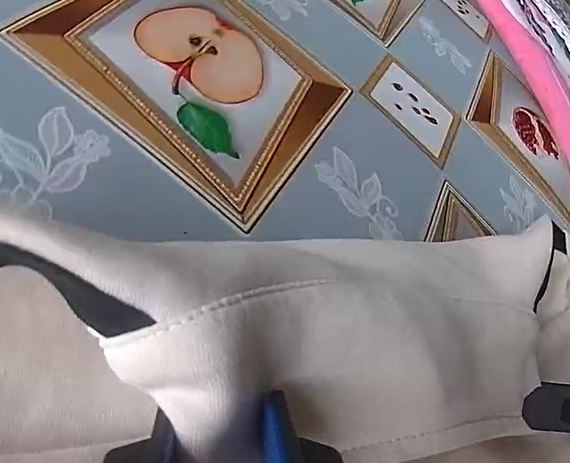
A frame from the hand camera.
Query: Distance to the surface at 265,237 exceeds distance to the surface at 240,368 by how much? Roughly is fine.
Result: 0.08 meters
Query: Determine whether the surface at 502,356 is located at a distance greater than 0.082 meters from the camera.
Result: Yes
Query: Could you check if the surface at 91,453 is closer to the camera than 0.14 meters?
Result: Yes
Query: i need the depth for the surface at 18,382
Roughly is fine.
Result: 0.10 meters
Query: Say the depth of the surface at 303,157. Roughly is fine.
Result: 0.22 meters
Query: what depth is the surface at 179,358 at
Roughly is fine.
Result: 0.10 meters
